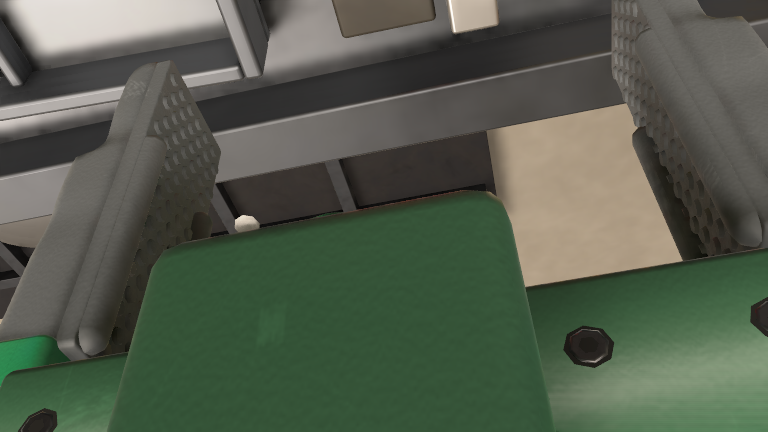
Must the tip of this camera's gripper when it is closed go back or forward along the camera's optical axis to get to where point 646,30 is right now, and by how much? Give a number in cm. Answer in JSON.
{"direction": "back", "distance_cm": 3.5}

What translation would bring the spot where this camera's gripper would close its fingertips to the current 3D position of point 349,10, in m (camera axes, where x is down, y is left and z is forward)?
(-0.049, 0.017, 0.123)

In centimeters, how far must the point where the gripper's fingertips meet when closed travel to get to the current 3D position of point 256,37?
14.5

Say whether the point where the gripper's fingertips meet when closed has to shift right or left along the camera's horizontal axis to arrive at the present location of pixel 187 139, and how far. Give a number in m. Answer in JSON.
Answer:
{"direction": "left", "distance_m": 0.046}

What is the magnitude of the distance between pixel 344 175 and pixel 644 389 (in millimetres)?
1335

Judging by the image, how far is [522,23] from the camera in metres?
0.308

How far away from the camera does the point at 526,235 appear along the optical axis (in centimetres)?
166.2

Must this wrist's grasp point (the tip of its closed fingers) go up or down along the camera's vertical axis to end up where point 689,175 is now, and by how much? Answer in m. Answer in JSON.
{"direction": "down", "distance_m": 0.028}

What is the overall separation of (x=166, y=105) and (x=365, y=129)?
0.172m

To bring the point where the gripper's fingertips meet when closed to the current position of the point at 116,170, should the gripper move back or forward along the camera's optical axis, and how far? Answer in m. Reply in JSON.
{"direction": "back", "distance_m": 0.028}

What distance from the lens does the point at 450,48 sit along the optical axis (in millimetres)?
313

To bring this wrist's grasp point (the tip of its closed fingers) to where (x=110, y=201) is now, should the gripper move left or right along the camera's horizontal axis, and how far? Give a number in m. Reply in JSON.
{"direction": "left", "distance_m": 0.051}

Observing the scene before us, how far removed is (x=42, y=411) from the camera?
0.079m

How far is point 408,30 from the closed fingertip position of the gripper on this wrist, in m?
0.162

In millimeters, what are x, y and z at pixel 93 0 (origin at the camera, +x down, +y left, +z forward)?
(-90, 121, 287)

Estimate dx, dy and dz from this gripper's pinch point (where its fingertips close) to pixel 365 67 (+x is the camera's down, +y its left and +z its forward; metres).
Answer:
(-0.035, 0.011, 0.164)

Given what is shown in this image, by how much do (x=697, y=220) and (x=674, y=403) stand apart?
0.058m

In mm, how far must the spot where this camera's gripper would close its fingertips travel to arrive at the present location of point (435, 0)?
158

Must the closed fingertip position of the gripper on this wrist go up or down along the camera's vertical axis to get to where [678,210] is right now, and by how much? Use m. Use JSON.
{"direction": "down", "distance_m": 0.033}

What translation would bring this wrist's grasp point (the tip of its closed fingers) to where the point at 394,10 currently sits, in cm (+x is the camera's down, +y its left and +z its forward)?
(-4.9, -0.2, 12.3)
